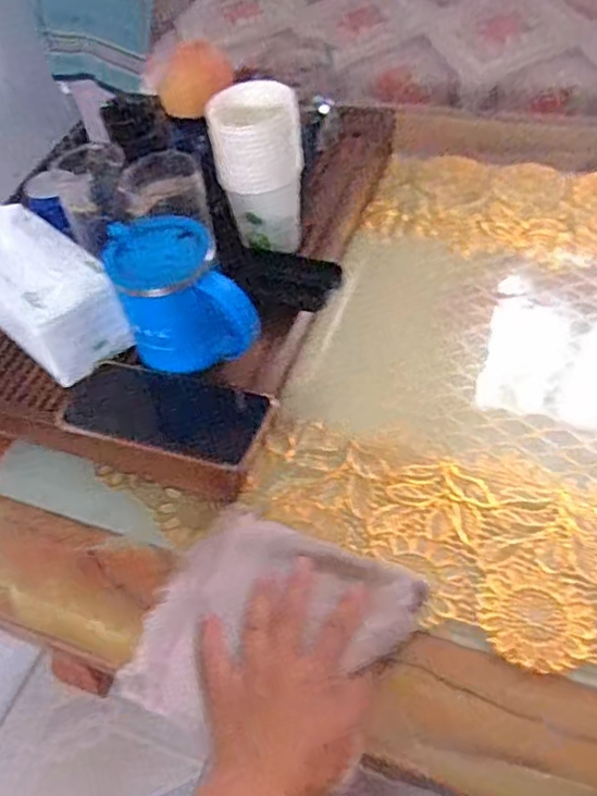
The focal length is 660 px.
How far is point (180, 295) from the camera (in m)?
0.495
